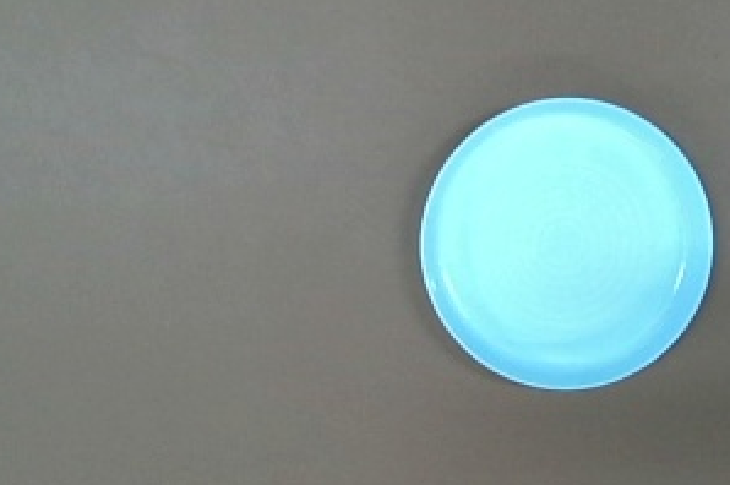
(1) Does a 10 centimeters opening suffice to grasp the light blue plate across its width?
Solution: no
